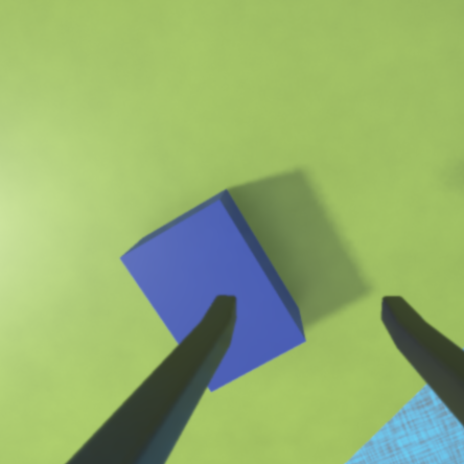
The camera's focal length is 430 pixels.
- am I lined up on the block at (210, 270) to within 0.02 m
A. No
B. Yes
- A.
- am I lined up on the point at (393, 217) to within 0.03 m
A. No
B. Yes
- A.
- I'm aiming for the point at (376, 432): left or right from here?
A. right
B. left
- A.
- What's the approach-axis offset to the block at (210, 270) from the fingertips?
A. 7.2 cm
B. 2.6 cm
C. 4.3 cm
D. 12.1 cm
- A.
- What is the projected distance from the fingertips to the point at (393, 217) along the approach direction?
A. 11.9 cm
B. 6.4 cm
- A.
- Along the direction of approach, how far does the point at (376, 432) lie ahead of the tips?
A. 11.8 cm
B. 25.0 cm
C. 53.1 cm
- A.
